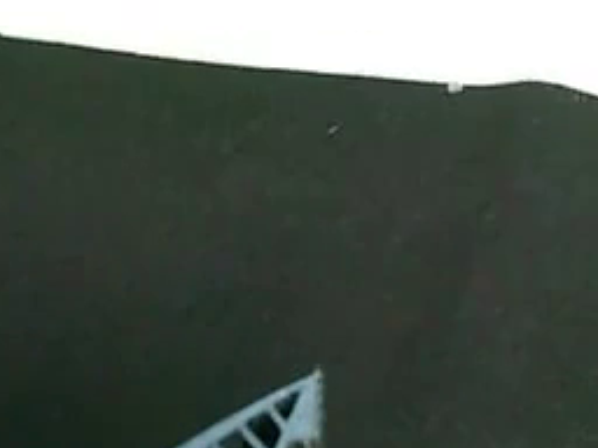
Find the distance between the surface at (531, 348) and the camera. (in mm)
about 445 millimetres

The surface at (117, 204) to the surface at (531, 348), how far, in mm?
about 225 millimetres

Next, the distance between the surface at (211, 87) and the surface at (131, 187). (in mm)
about 82 millimetres

